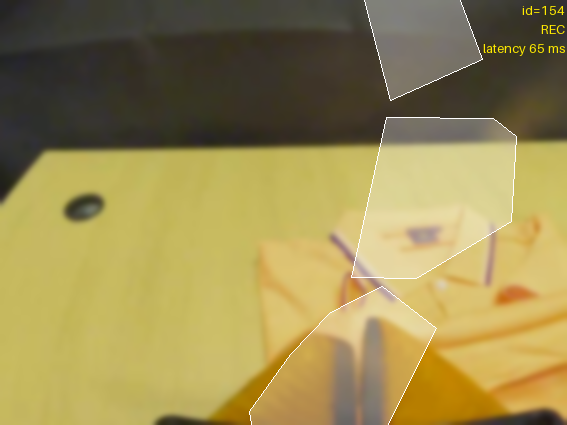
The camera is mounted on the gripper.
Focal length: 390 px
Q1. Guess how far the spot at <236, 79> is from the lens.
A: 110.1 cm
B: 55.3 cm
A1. B

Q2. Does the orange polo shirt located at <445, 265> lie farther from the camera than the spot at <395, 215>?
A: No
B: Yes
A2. A

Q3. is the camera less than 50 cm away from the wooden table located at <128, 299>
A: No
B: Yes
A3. B

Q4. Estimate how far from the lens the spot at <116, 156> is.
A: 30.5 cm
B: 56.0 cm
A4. B

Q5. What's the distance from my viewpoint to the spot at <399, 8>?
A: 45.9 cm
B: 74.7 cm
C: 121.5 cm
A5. A

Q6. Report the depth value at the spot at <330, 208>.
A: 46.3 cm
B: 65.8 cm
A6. A

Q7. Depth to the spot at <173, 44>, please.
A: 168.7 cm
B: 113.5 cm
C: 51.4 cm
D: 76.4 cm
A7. C

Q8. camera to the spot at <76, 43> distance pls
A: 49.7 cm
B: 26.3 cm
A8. A

